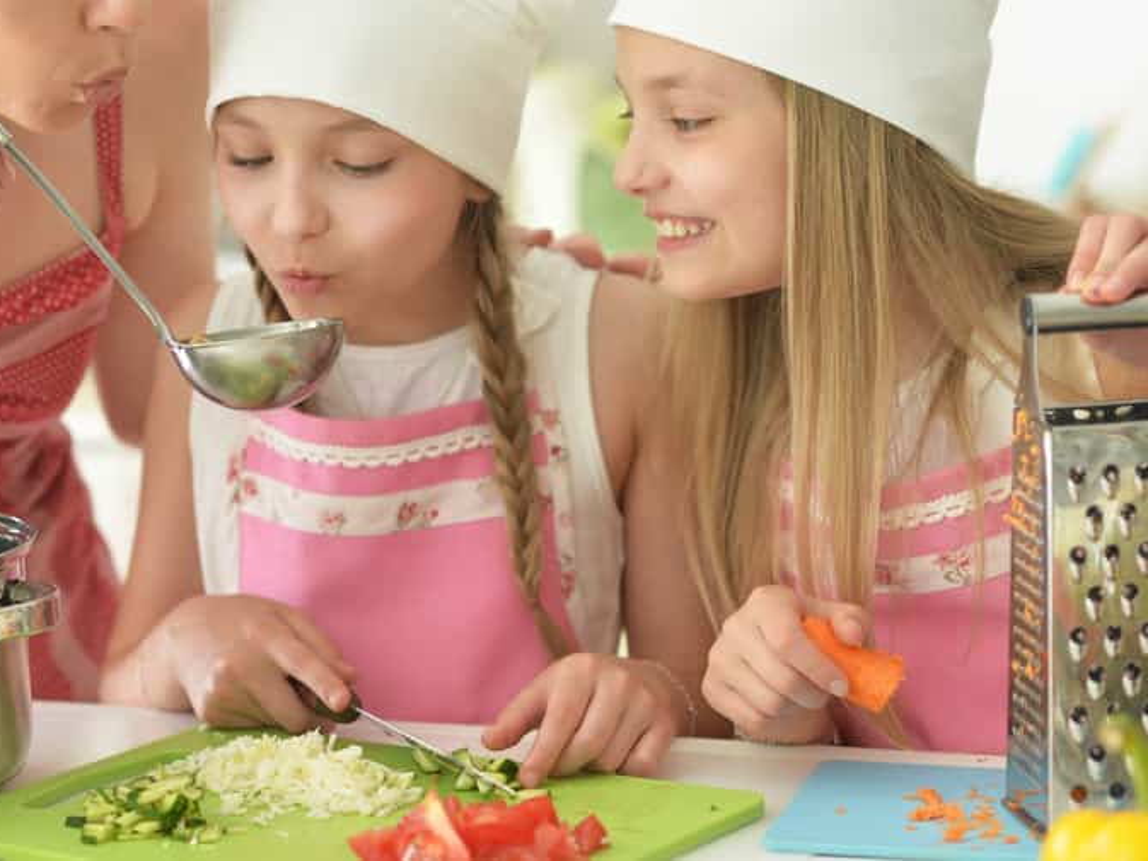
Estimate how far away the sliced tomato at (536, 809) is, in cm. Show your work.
Edges: (508, 813), (556, 809)
Real size ≈ 2.1 cm
Apparent size = sqrt((556 - 508)^2 + (813 - 809)^2) = 48 px
Focal length ≈ 4040 px
Depth = focal length * real size / apparent size = 4040 * 2.1 / 48 = 176.8 cm
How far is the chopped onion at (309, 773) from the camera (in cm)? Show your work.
Edges: (165, 766), (423, 789)
Real size ≈ 11.8 cm
Apparent size = sqrt((423 - 165)^2 + (789 - 766)^2) = 259 px
Depth = focal length * real size / apparent size = 4040 * 11.8 / 259 = 184.1 cm
